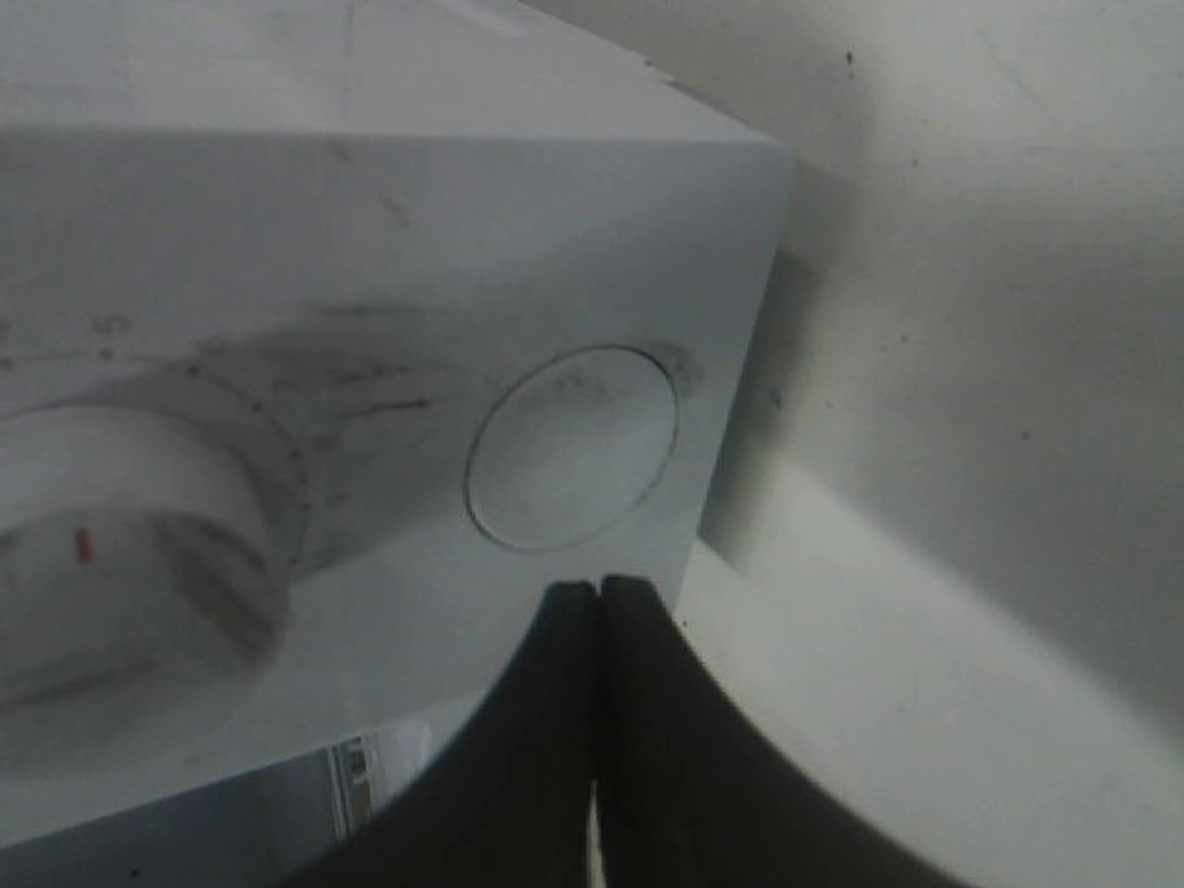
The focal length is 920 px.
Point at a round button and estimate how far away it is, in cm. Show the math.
Location: (570, 450)
Edges: (481, 531), (662, 367)
Size in the image = √((662 − 481)² + (531 − 367)²) = 244 px
Real size ≈ 3.8 cm
Distance from the camera = focal length × real size ÷ size in the image = 920 × 3.8 ÷ 244 = 14.3 cm
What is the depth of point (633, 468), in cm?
15.1
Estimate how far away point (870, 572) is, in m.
0.15
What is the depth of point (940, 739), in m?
0.15
